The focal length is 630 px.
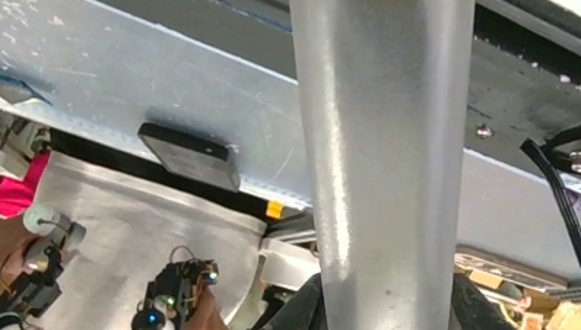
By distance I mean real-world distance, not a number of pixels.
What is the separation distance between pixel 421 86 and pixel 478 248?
65.8 cm

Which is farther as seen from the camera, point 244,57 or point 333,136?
point 244,57

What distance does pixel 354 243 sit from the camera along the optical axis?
9.9 centimetres

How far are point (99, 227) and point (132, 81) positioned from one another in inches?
22.48

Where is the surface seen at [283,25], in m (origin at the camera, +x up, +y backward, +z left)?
(0.065, -0.303, 0.002)

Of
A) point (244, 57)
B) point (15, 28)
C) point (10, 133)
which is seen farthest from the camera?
point (10, 133)

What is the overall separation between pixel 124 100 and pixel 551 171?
0.348 meters

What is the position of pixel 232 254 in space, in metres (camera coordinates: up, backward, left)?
(-0.145, -1.031, 0.088)

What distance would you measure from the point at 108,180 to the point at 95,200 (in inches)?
1.45

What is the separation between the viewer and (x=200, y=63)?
15.38 inches

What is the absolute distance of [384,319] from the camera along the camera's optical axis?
11.1cm

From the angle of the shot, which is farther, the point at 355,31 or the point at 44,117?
the point at 44,117

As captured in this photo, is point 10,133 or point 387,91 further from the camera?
point 10,133

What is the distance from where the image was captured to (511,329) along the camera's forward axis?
95mm

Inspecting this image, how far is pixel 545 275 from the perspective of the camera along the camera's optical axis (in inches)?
28.05

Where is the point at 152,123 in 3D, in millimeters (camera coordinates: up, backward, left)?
(35, -578, 117)

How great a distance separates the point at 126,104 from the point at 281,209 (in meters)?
0.455

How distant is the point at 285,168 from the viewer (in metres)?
0.598

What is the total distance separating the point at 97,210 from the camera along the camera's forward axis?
99.4 centimetres

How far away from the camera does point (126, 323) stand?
3.319 ft

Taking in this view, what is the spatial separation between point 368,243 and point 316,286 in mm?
29

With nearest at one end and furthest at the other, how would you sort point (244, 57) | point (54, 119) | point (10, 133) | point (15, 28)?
point (244, 57), point (15, 28), point (54, 119), point (10, 133)

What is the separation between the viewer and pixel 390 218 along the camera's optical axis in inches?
3.67
